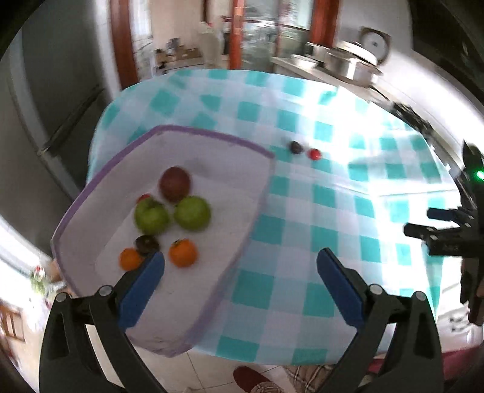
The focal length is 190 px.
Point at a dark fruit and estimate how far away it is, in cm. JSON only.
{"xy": [147, 243], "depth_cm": 26.8}
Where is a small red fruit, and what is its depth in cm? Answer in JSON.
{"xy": [314, 153], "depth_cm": 44.2}
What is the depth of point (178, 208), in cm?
28.5
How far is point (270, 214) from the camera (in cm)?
34.5
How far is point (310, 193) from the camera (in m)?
0.39
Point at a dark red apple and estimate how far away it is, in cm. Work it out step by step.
Pixel: (174, 183)
Opposite edges: (160, 194), (189, 174)
Span in the image = √((189 − 160)² + (194 − 174)²) = 35 px
Actual span ≈ 6.2 cm
Depth = focal length × actual span ÷ span in the image = 190 × 6.2 ÷ 35 = 33.7 cm
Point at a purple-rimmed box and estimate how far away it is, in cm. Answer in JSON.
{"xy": [212, 138], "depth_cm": 31.6}
